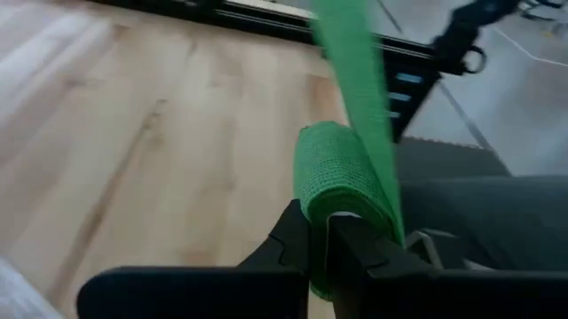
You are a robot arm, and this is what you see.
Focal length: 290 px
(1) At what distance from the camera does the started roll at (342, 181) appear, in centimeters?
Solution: 9.2
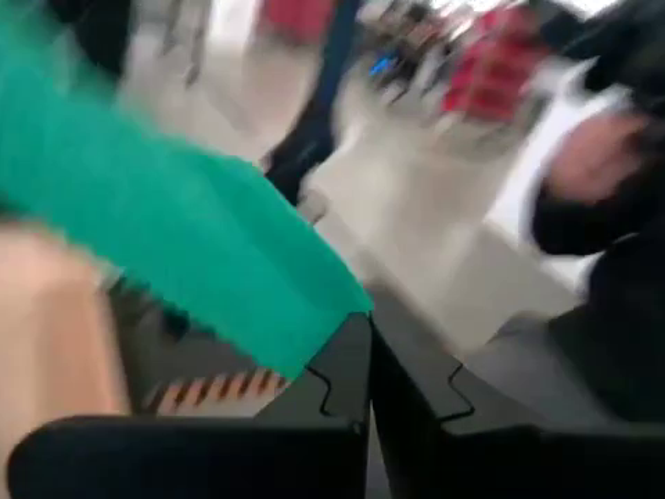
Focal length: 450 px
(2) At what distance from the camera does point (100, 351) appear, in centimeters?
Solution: 36.4
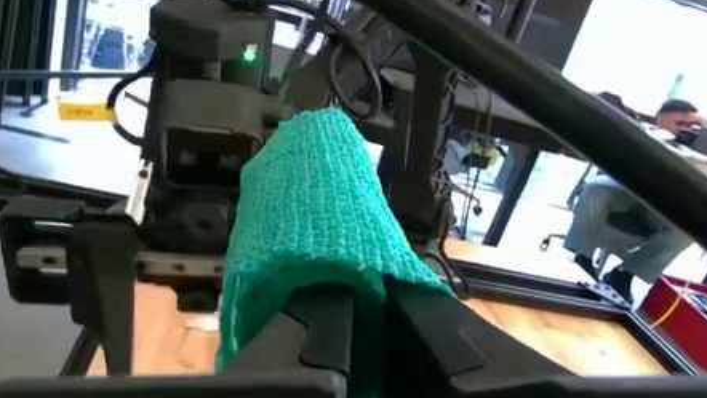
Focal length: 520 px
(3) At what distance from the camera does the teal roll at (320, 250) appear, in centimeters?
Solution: 8.6
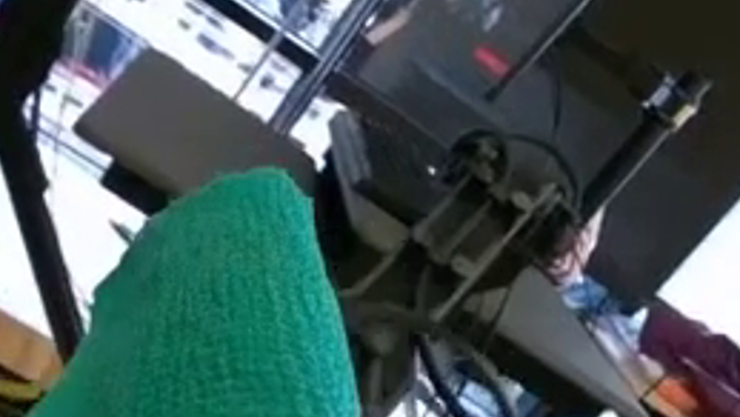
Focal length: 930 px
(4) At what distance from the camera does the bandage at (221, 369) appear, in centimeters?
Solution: 9.4
